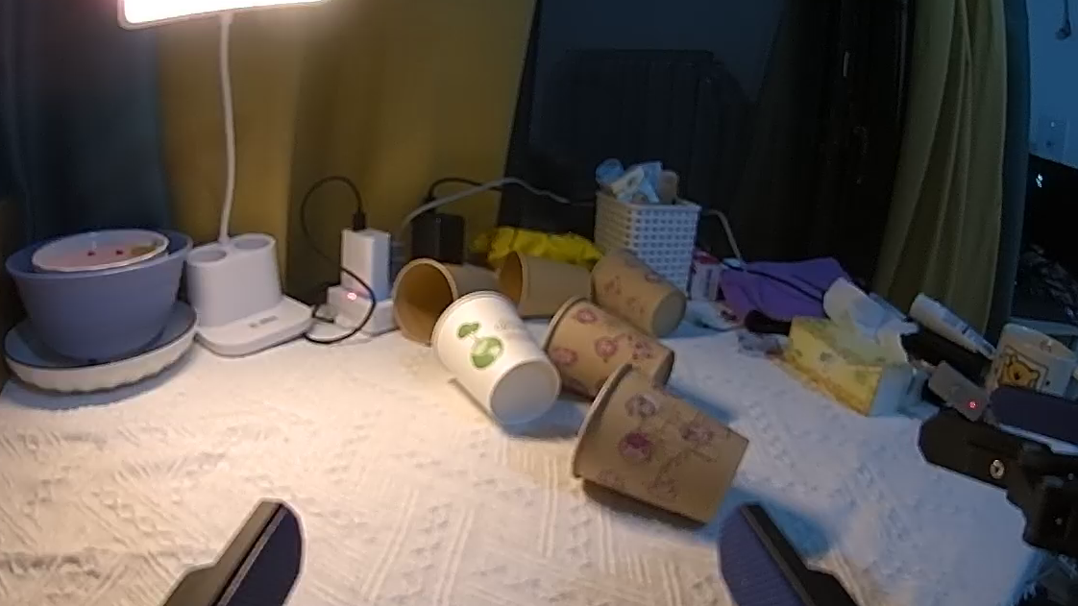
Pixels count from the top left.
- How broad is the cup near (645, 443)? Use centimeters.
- Just about 5.9cm.
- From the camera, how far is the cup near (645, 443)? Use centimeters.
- The cup near (645, 443) sits about 30.2cm away.
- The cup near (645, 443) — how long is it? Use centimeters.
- My estimate is 8.5cm.
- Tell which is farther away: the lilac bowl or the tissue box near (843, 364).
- It would be the tissue box.
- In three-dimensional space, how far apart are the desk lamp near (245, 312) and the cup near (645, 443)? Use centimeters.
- Around 36.9cm, point to point.
